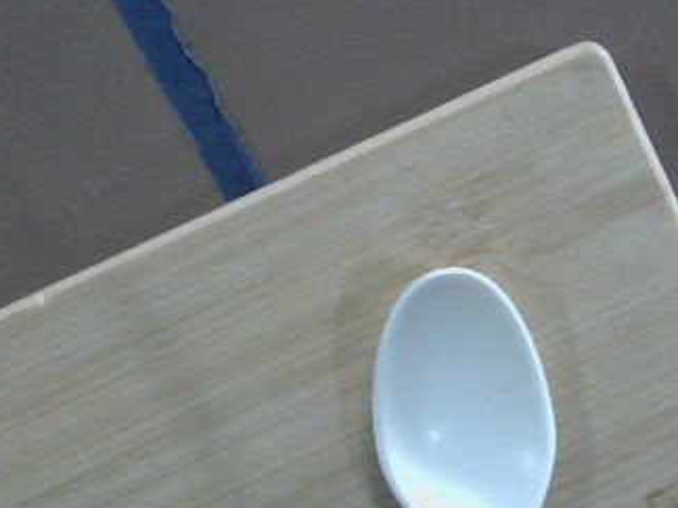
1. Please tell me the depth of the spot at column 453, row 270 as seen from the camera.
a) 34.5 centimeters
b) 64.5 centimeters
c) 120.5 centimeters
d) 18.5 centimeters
d) 18.5 centimeters
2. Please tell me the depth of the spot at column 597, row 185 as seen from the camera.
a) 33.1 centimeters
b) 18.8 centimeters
b) 18.8 centimeters
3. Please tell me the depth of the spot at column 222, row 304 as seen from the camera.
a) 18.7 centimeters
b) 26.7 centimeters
a) 18.7 centimeters
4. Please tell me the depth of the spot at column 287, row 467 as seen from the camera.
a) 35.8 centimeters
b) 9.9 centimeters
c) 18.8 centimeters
c) 18.8 centimeters
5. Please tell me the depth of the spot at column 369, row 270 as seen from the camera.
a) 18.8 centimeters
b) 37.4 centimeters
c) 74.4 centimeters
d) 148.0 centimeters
a) 18.8 centimeters
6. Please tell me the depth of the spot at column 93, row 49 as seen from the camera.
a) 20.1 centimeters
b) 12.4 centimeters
a) 20.1 centimeters
